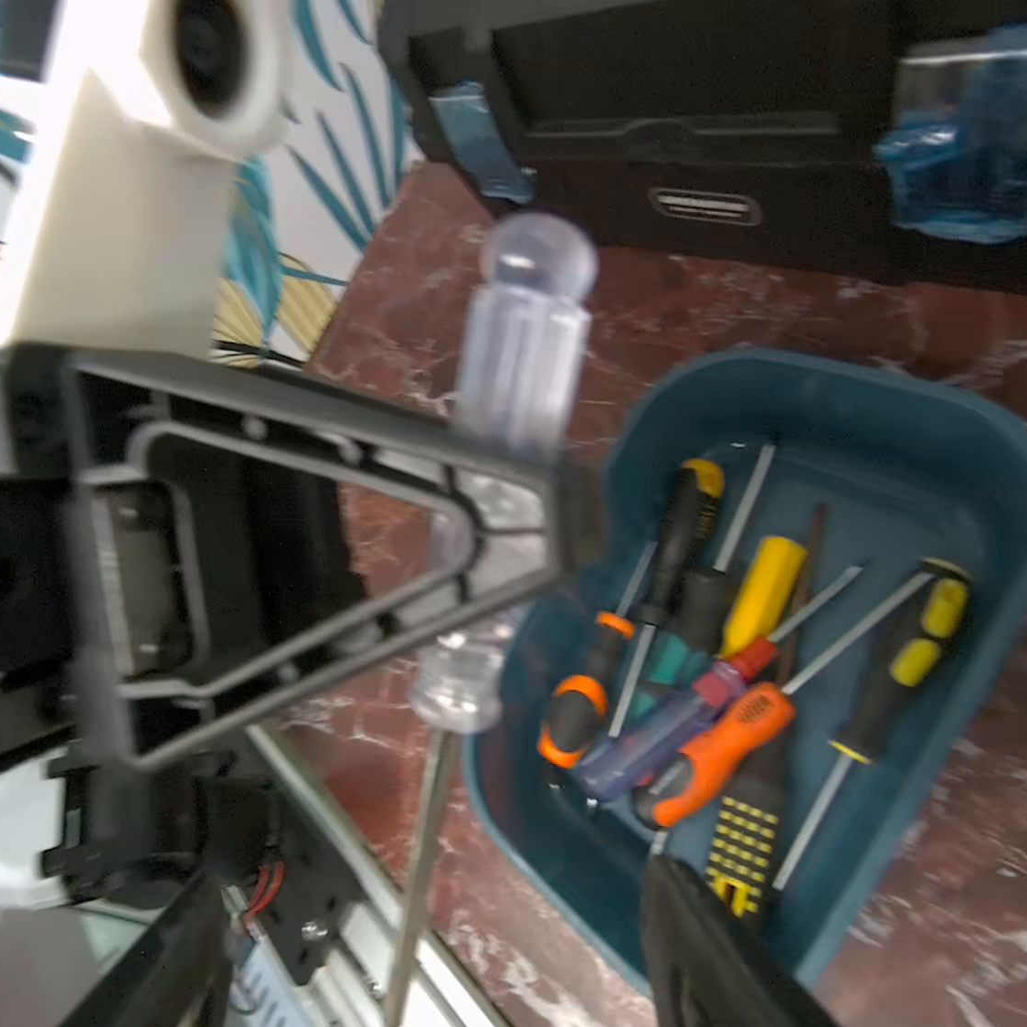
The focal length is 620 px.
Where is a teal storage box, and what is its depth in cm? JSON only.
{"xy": [932, 473], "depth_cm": 26.8}
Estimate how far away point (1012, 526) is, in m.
0.230
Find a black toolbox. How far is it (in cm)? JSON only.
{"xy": [645, 100], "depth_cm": 29.2}
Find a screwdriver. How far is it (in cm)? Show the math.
Position in the image: (761, 714)
Edges: (644, 822), (902, 584)
Size in pixels = √((902 − 644)² + (822 − 584)²) = 351 px
Real size ≈ 15.3 cm
Distance from the camera = focal length × real size / size in pixels = 620 × 15.3 / 351 = 27.0 cm
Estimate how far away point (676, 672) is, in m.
0.295
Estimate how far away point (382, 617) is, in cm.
9.5
